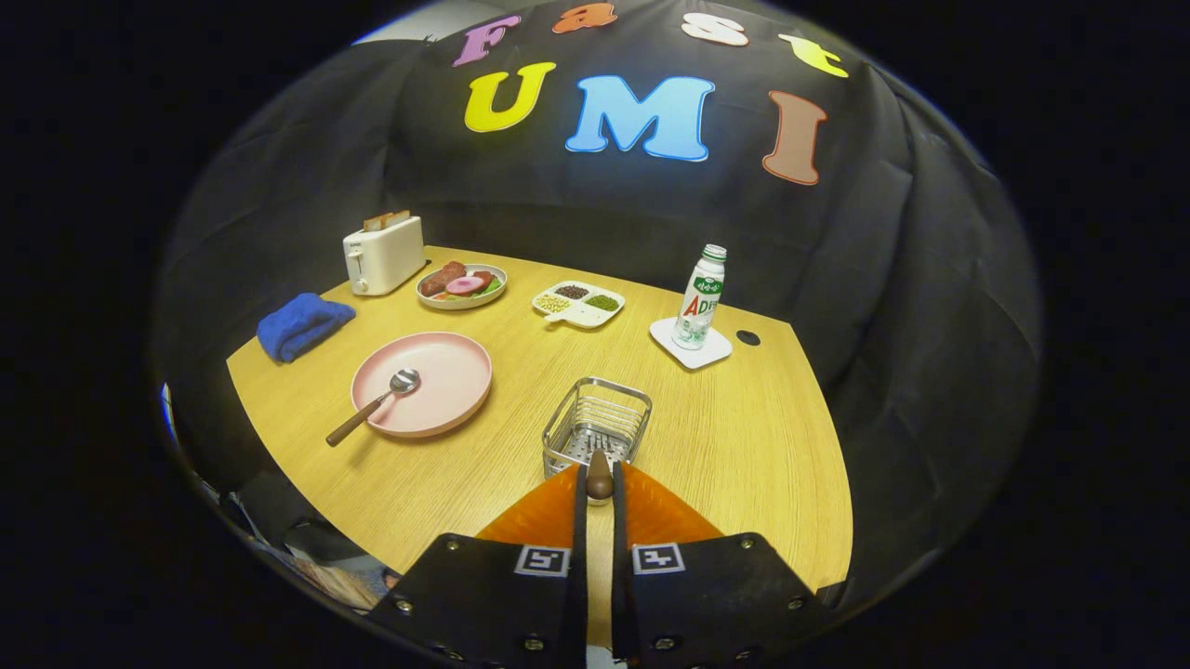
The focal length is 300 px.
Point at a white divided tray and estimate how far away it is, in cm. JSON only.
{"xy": [577, 302], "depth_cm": 59.0}
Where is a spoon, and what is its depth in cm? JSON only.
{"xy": [375, 407], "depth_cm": 28.2}
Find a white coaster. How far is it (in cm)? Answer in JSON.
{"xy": [690, 344], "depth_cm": 49.6}
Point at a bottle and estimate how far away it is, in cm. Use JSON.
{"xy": [701, 296], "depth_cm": 43.5}
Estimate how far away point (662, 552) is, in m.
0.065
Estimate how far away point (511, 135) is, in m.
0.593
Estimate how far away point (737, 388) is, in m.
0.437
